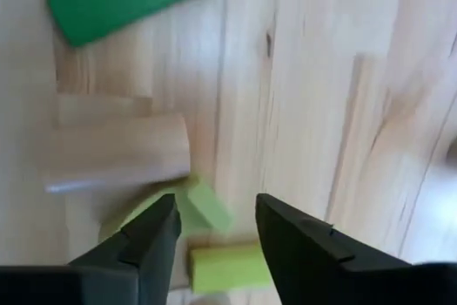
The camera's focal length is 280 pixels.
Tell me if the tan cylinder at (x=128, y=152) would slide into a 5 cm opening without touching the sides. (yes/no)
Answer:
yes
How much does the tan cylinder at (x=128, y=152) measure along its longest side?
Answer:
6.1 cm
How much distance separates the camera from the tan cylinder at (x=128, y=152)?
Answer:
11.7 cm
